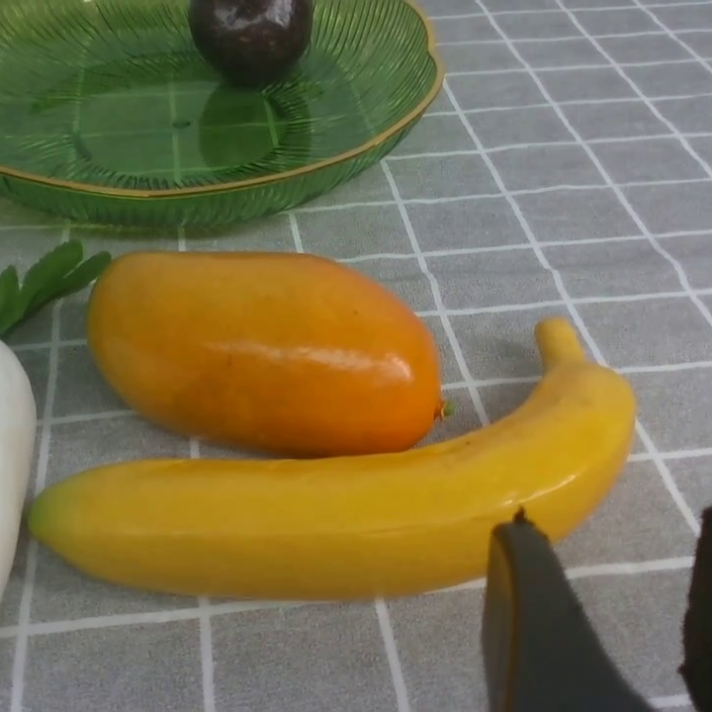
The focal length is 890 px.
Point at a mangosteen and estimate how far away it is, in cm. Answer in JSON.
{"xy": [253, 33], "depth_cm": 43.6}
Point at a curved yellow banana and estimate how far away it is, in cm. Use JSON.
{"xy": [367, 525], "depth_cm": 22.7}
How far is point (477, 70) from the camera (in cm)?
49.3
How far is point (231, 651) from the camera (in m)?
0.239
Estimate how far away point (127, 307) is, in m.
0.275
